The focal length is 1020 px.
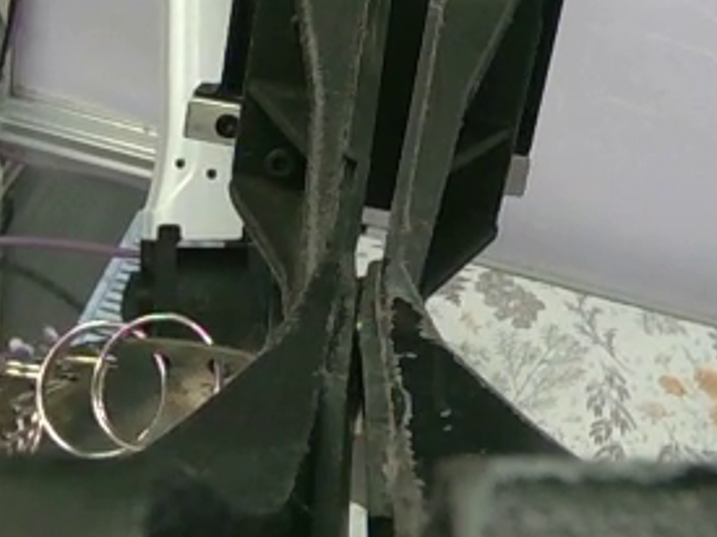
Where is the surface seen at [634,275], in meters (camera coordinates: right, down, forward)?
(0.254, 0.005, 0.944)

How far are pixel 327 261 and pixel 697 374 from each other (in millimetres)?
742

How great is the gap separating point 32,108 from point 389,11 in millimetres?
779

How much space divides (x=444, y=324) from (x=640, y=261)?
0.236 meters

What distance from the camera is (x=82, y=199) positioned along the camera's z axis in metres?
0.859

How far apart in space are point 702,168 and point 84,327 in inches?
20.71

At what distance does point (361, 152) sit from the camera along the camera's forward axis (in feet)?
0.553

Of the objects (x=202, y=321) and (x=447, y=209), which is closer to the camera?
(x=447, y=209)

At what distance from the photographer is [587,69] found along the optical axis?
2.704 ft

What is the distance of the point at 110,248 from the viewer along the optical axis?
78.9 cm

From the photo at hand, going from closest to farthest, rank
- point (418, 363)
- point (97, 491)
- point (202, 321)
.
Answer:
1. point (97, 491)
2. point (418, 363)
3. point (202, 321)

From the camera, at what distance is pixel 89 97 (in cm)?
90.3

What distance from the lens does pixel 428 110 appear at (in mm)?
172

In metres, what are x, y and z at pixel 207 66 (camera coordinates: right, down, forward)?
(-0.083, -0.112, 0.556)

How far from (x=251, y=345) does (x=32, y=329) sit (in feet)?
0.692

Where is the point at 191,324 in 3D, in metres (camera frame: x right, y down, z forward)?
(-0.091, 0.029, 0.563)

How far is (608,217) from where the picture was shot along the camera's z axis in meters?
0.910

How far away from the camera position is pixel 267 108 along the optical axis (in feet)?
0.688

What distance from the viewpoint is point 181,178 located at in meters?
0.565

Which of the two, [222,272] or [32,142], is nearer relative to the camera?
[222,272]

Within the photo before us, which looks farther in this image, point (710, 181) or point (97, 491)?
point (710, 181)

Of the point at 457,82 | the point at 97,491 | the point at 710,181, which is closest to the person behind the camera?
the point at 97,491

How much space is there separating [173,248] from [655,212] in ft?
1.625
